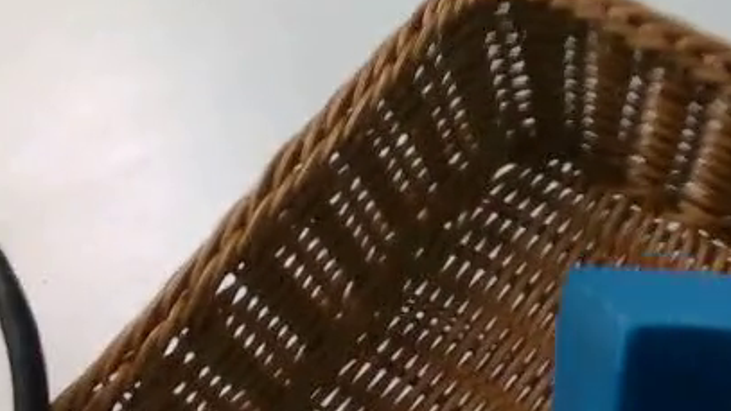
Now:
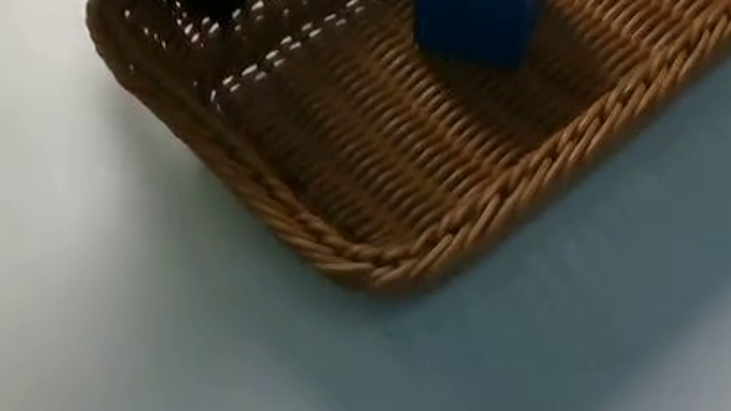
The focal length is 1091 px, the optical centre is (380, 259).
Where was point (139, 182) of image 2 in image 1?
out of view
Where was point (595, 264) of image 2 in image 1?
out of view
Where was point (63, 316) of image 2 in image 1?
out of view
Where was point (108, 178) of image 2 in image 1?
out of view
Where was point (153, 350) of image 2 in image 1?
out of view
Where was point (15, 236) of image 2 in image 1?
out of view
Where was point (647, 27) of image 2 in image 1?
hidden
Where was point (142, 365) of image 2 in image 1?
out of view
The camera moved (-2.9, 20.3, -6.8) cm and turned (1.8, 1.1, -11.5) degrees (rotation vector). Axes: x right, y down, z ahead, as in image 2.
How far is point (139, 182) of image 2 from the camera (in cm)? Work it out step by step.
In image 1: out of view, so can't triangulate
Estimated depth ≈ 48.6 cm
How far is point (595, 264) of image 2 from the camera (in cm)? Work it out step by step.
In image 1: out of view, so can't triangulate
Estimated depth ≈ 45.2 cm
